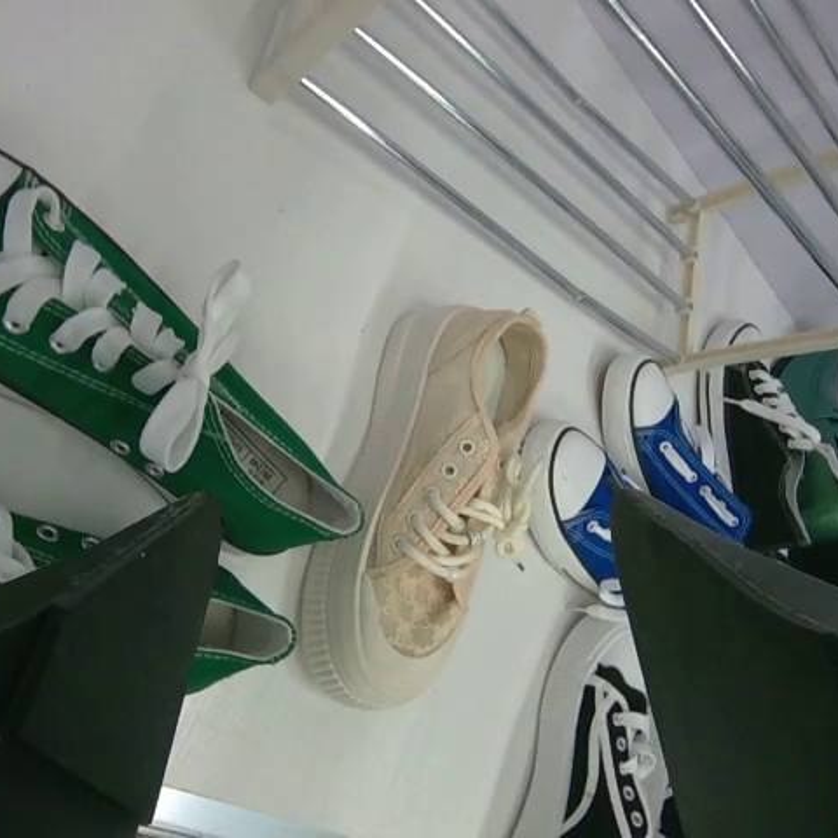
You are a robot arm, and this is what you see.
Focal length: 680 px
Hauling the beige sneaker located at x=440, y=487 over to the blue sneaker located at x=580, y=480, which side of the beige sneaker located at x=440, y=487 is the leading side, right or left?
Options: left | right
right
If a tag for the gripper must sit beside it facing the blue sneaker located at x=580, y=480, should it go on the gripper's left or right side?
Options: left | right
right
